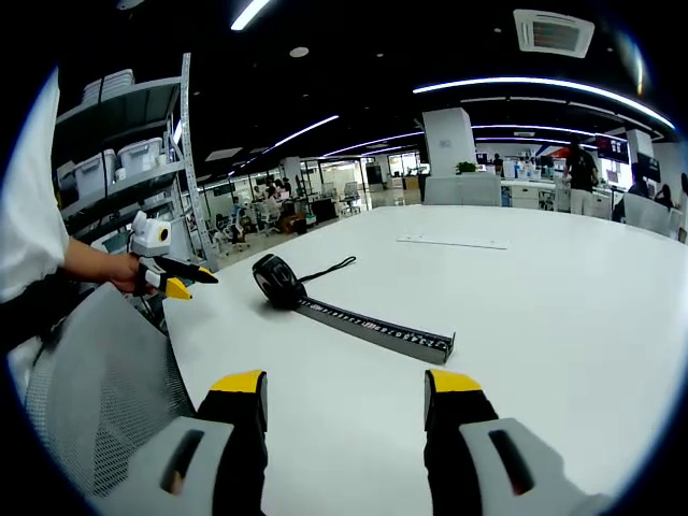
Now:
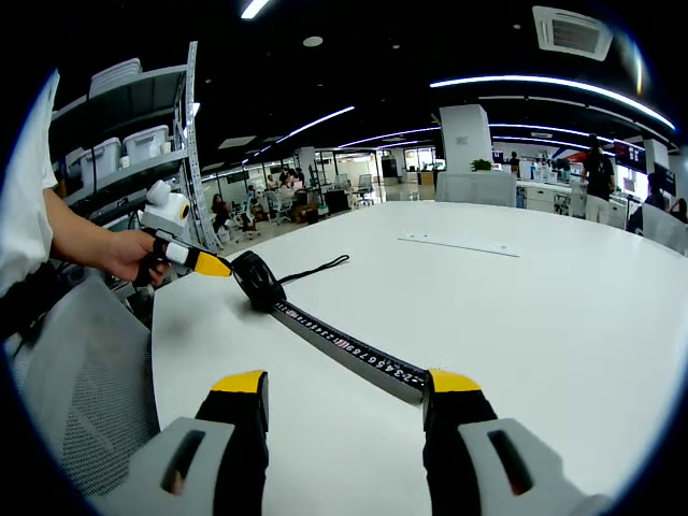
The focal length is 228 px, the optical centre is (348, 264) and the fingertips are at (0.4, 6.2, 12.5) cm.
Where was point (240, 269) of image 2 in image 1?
[263, 270]
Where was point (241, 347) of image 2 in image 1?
[267, 342]
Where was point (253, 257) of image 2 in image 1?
[275, 259]
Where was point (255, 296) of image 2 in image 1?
[277, 295]
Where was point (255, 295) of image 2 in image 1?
[277, 294]
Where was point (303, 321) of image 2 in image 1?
[331, 313]
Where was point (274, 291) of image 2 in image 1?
[296, 290]
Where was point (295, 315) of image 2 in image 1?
[320, 308]
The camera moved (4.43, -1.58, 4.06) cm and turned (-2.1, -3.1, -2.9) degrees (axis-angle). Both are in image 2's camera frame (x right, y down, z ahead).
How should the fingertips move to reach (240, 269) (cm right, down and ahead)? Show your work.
In image 1: (263, 270)
Lens distortion: too large to triangulate
Depth ≈ 30.9 cm
Right of the camera ≈ -15.9 cm
Down from the camera ≈ 0.6 cm
Offset = (right, down, depth) − fingertips = (-15.9, 0.6, 30.9) − (0.4, 6.2, 12.5) = (-16.3, -5.6, 18.4) cm
Between the fingers? no
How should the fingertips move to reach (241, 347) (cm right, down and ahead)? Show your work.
In image 1: (267, 342)
Lens distortion: too large to triangulate
Depth ≈ 25.3 cm
Right of the camera ≈ -13.6 cm
Down from the camera ≈ 10.5 cm
Offset = (right, down, depth) − fingertips = (-13.6, 10.5, 25.3) − (0.4, 6.2, 12.5) = (-14.0, 4.3, 12.8) cm
Between the fingers? no
